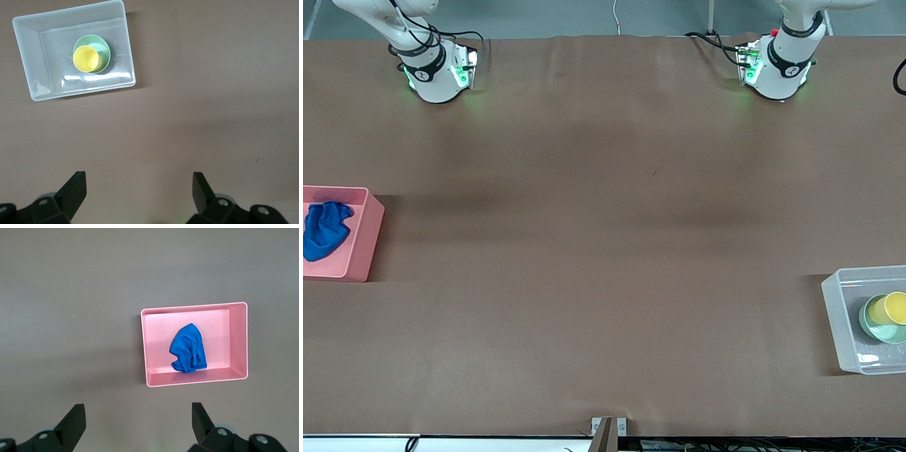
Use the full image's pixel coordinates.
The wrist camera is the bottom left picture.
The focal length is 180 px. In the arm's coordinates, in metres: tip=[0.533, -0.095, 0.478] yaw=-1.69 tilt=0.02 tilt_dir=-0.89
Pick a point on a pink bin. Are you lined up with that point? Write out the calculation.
Pink bin: at (194, 381)
Going straight down, the gripper lands at: (144, 346)
Gap right in the image ≈ 0.157 m
Gap up in the image ≈ -0.114 m
Image right, in the arm's axes = (cos(yaw), sin(yaw)) = (cos(-1.69), sin(-1.69)) = (-0.119, -0.993)
Image up, in the arm's axes = (-sin(yaw), cos(yaw)) = (0.993, -0.119)
Move = gap right · image right + gap up · image up = 0.157 · (-0.119, -0.993) + (-0.114) · (0.993, -0.119) = (-0.132, -0.142) m
Goal = tip + move = (0.533, -0.095) + (-0.132, -0.142) = (0.401, -0.237) m
Length of the move = √((-0.132)² + (-0.142)²) = 0.194 m
Lined up (within 0.02 m)? 0.194 ≥ 0.02, so no
